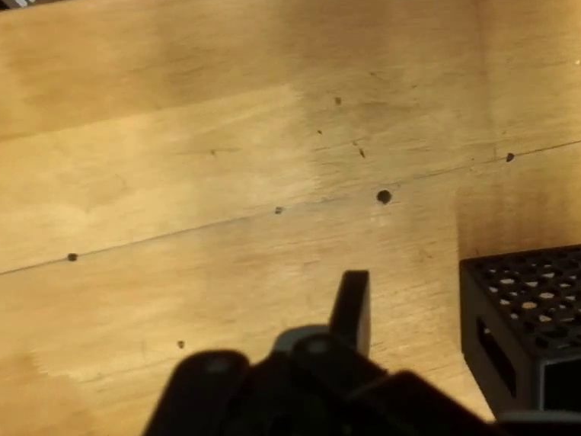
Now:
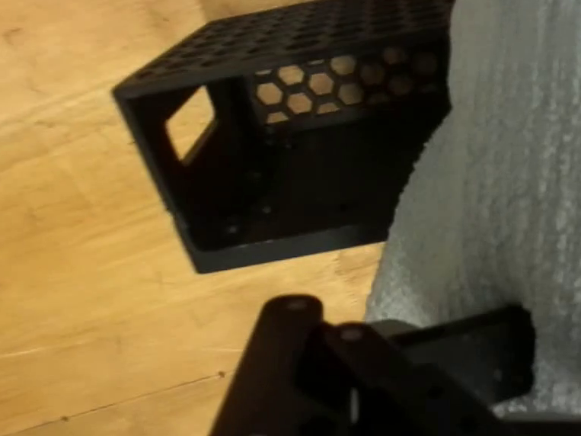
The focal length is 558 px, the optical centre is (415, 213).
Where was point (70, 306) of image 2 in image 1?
out of view
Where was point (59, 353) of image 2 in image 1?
out of view
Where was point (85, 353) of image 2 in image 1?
out of view
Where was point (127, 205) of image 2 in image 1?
hidden
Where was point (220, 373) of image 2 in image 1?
out of view
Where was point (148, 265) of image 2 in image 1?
out of view
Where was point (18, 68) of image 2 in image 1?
[304, 287]
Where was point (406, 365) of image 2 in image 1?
on the gripper
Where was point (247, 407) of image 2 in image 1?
on the gripper
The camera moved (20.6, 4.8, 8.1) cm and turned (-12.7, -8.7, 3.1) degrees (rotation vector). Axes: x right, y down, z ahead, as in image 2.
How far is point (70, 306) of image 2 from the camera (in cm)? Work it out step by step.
Same point in image 1: out of view, so can't triangulate
Estimated depth ~ 39.6 cm
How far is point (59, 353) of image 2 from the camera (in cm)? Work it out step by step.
Same point in image 1: out of view, so can't triangulate
Estimated depth ~ 41.5 cm
